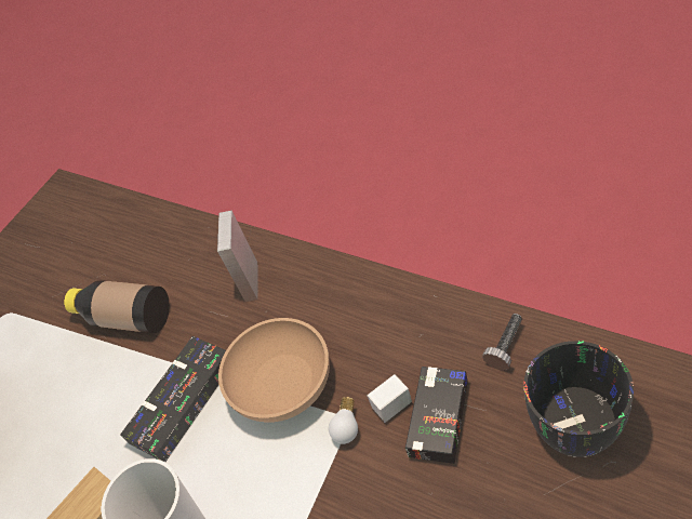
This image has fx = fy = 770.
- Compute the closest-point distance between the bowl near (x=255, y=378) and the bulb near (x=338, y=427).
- 0.02 m
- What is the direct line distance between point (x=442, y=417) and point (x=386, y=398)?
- 0.06 m
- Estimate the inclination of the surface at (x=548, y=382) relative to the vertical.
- 13°
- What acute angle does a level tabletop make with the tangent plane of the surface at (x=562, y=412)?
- 0°
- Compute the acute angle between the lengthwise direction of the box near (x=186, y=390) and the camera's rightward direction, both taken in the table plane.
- 60°
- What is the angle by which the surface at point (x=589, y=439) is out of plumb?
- 1°
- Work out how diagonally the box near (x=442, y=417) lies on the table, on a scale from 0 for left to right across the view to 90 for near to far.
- 76°
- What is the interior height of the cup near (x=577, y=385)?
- 0.07 m
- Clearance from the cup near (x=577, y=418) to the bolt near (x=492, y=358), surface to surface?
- 0.04 m
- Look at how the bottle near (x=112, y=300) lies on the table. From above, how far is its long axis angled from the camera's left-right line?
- 15°
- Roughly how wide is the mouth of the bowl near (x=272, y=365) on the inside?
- 0.11 m
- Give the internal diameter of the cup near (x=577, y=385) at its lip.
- 0.09 m
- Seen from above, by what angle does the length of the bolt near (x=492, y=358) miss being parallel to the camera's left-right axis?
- 60°
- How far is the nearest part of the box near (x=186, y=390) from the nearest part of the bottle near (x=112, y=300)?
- 0.05 m
